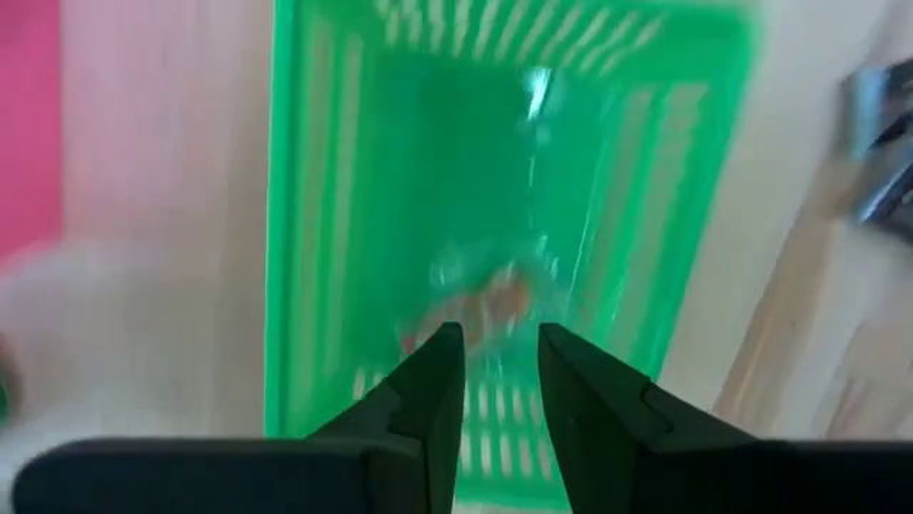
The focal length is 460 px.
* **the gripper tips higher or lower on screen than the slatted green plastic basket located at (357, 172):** lower
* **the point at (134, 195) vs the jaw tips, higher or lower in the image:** higher
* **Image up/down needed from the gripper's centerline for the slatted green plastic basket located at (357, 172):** up
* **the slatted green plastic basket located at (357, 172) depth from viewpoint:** 16.4 cm
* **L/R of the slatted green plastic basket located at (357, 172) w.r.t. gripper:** left
